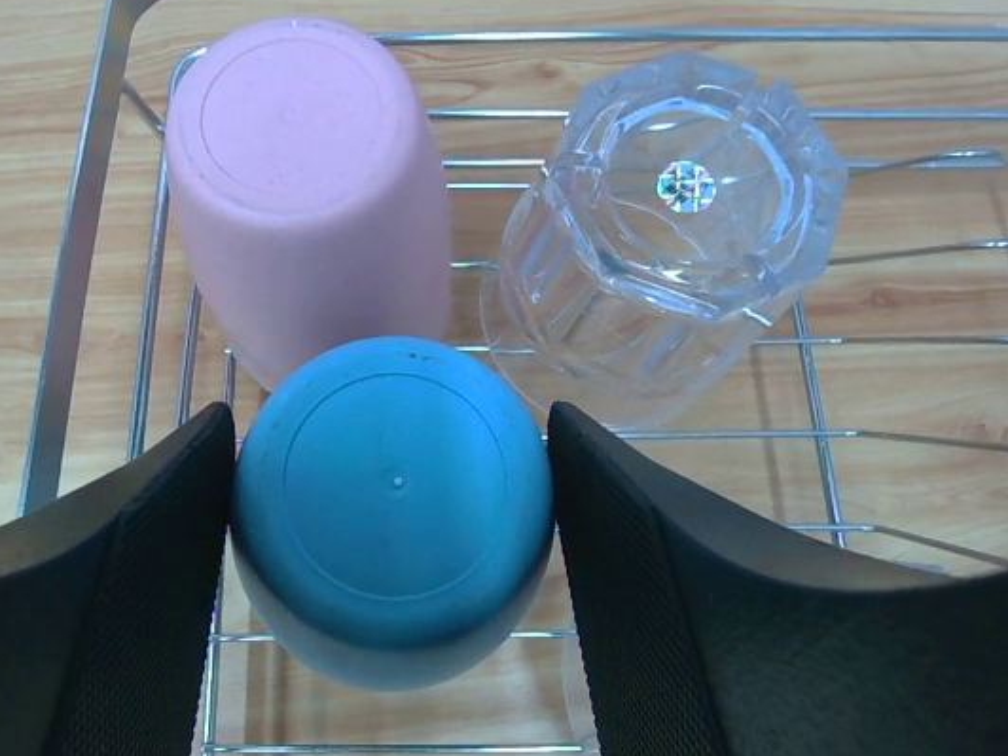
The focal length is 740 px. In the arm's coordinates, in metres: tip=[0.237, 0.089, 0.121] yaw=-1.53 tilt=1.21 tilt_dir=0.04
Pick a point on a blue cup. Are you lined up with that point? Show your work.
Blue cup: pixel (395, 497)
Spot straight below the gripper: (395, 432)
Gap right in the picture ≈ 0.000 m
Gap up in the picture ≈ -0.016 m
Picture right, in the arm's axes = (cos(yaw), sin(yaw)) = (cos(-1.53), sin(-1.53)) = (0.041, -0.999)
Picture up, in the arm's axes = (-sin(yaw), cos(yaw)) = (0.999, 0.041)
Move = gap right × picture right + gap up × picture up = 0.000 × (0.041, -0.999) + (-0.016) × (0.999, 0.041) = (-0.016, -0.001) m
New position = tip + move = (0.237, 0.089) + (-0.016, -0.001) = (0.221, 0.088) m
Length of the move = √((-0.016)² + (-0.001)²) = 0.016 m
Lined up (within 0.02 m)? 0.016 < 0.02, so yes
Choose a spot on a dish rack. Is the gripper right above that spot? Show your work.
Dish rack: pixel (491, 175)
Spot straight below the gripper: (395, 432)
Gap right in the picture ≈ 0.036 m
Gap up in the picture ≈ 0.128 m
Picture right, in the arm's axes = (cos(yaw), sin(yaw)) = (cos(-1.53), sin(-1.53)) = (0.041, -0.999)
Picture up, in the arm's axes = (-sin(yaw), cos(yaw)) = (0.999, 0.041)
Move = gap right × picture right + gap up × picture up = 0.036 × (0.041, -0.999) + 0.128 × (0.999, 0.041) = (0.129, -0.031) m
New position = tip + move = (0.237, 0.089) + (0.129, -0.031) = (0.366, 0.058) m
Length of the move = √(0.129² + (-0.031)²) = 0.133 m
Lined up (within 0.02 m)? 0.133 ≥ 0.02, so no
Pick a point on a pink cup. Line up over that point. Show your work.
Pink cup: pixel (309, 207)
Spot straight below the gripper: (395, 432)
Gap right in the picture ≈ -0.016 m
Gap up in the picture ≈ 0.039 m
Picture right, in the arm's axes = (cos(yaw), sin(yaw)) = (cos(-1.53), sin(-1.53)) = (0.041, -0.999)
Picture up, in the arm's axes = (-sin(yaw), cos(yaw)) = (0.999, 0.041)
Move = gap right × picture right + gap up × picture up = -0.016 × (0.041, -0.999) + 0.039 × (0.999, 0.041) = (0.038, 0.018) m
New position = tip + move = (0.237, 0.089) + (0.038, 0.018) = (0.275, 0.107) m
Length of the move = √(0.038² + 0.018²) = 0.042 m
Lined up before moving (within 0.02 m)? 0.042 ≥ 0.02, so no
